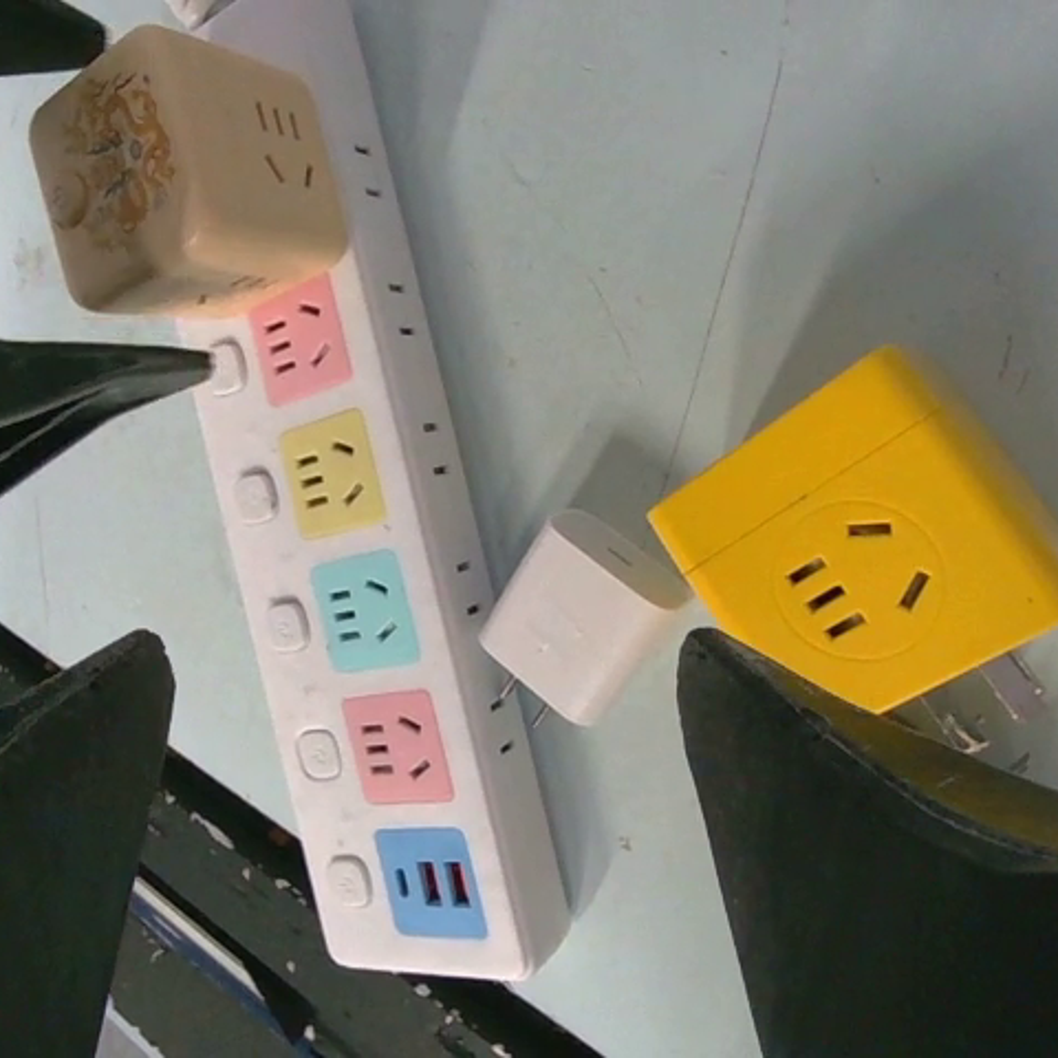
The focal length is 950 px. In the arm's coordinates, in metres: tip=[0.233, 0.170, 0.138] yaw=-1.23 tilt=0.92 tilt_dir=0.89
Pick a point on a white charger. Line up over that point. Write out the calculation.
White charger: at (589, 605)
Going straight down, the gripper lands at: (698, 540)
Error right in the image ≈ -0.019 m
Error up in the image ≈ -0.015 m
Image right, in the arm's axes = (cos(yaw), sin(yaw)) = (cos(-1.23), sin(-1.23)) = (0.334, -0.942)
Image up, in the arm's axes = (-sin(yaw), cos(yaw)) = (0.942, 0.334)
Move = error right * image right + error up * image up = -0.019 * (0.334, -0.942) + (-0.015) * (0.942, 0.334) = (-0.020, 0.013) m
Target = tip + move = (0.233, 0.170) + (-0.020, 0.013) = (0.213, 0.183) m
Length of the move = sqrt((-0.020)^2 + 0.013^2) = 0.024 m
Lined up to begin with (within 0.02 m)? 0.024 >= 0.02, so no
